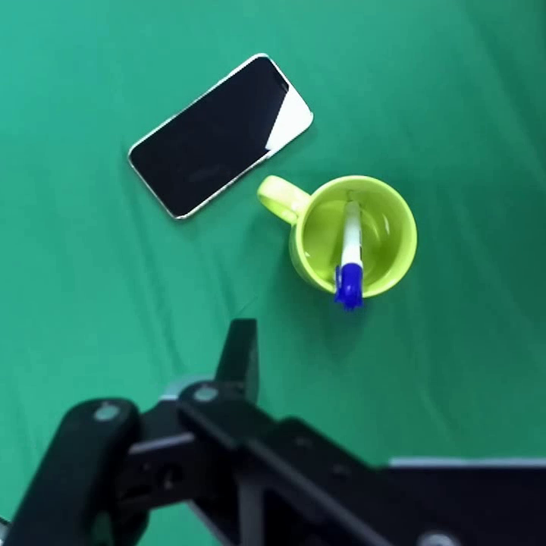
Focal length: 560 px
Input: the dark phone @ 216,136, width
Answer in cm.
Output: 7.3 cm
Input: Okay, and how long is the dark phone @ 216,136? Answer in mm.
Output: 149 mm
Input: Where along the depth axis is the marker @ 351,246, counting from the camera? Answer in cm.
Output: 40.5 cm
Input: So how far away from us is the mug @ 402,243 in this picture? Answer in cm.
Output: 40.9 cm
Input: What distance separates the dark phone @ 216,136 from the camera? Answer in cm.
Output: 46.6 cm
